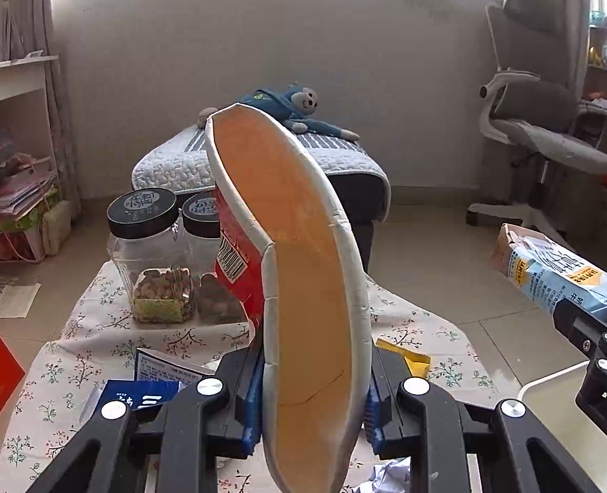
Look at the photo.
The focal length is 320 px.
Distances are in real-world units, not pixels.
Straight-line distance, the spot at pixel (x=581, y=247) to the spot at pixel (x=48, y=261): 92.4 in.
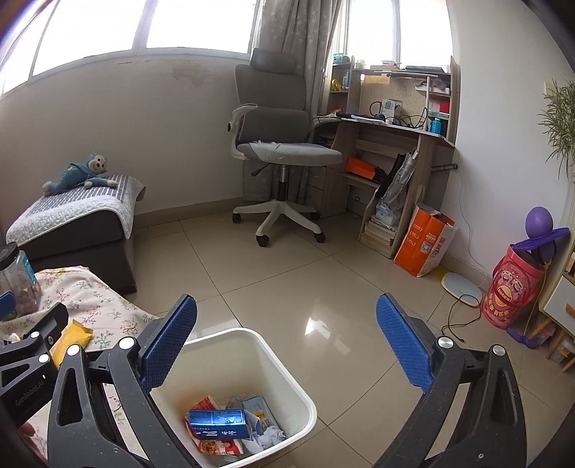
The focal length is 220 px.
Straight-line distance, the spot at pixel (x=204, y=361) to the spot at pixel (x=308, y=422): 8.3 in.
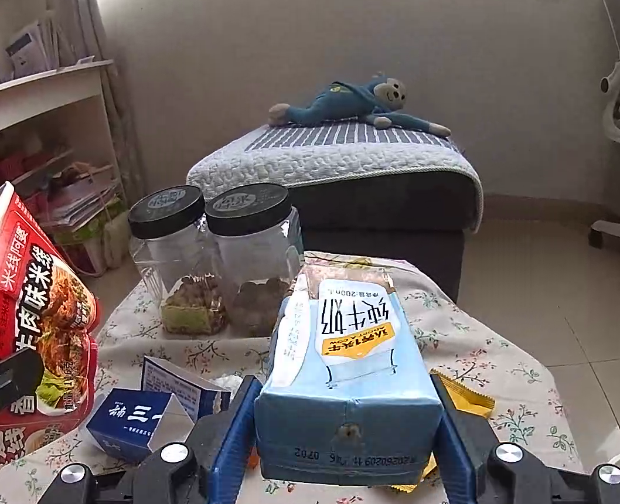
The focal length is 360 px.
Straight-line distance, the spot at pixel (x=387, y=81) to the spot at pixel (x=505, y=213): 27.8 in.
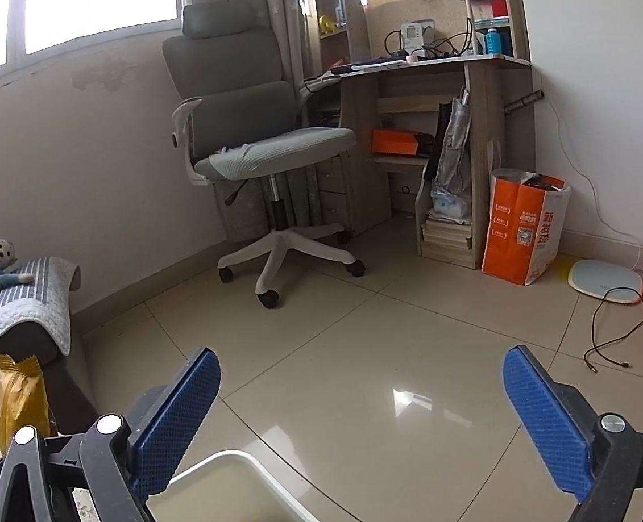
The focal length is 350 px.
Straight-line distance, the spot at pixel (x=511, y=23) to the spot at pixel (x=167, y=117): 52.0 in.
